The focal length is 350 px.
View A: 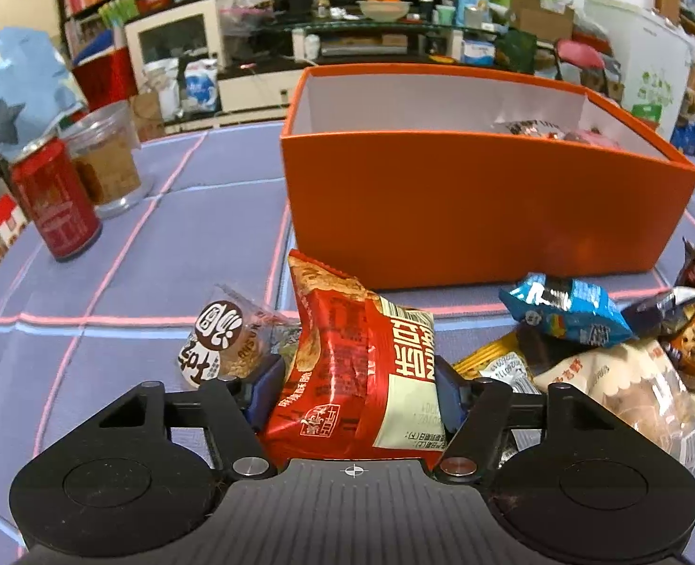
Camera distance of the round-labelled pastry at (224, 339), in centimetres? 15.4 centimeters
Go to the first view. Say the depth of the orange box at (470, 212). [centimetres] 17.3 centimeters
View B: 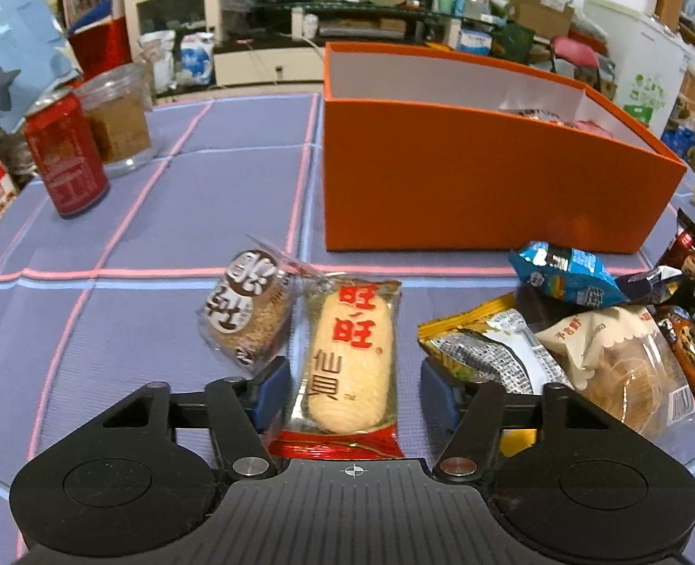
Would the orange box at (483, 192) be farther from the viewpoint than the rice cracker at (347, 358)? yes
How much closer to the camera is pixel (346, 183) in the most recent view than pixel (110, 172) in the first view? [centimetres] 8.9 centimeters
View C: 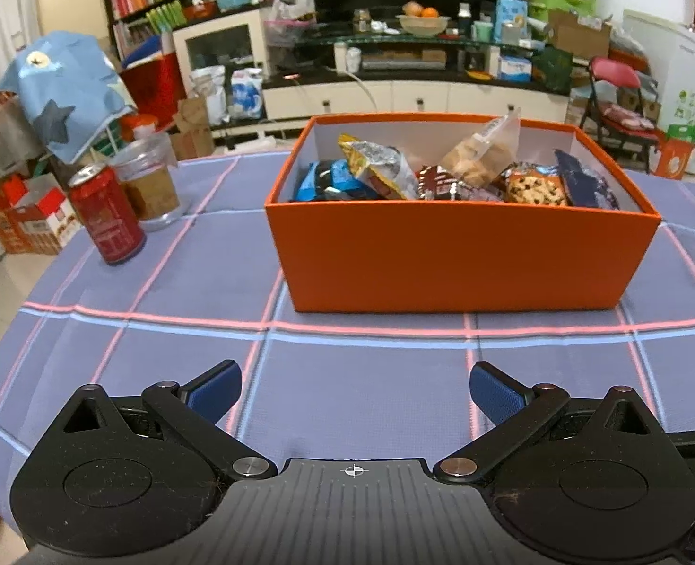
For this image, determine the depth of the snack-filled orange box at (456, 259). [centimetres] 22.6 centimeters
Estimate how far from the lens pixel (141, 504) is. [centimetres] 4.6 centimeters
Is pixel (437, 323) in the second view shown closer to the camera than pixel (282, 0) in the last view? yes
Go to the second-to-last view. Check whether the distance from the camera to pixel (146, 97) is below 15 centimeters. no
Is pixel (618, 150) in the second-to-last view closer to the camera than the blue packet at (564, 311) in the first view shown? no
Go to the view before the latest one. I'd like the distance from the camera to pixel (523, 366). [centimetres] 14.1 centimeters
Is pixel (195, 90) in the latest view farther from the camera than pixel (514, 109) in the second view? yes
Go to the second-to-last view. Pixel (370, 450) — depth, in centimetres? 13.1 centimeters
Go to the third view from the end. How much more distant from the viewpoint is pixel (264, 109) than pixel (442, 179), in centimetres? 118.7 centimeters
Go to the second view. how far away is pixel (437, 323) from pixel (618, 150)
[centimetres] 16.6 centimeters
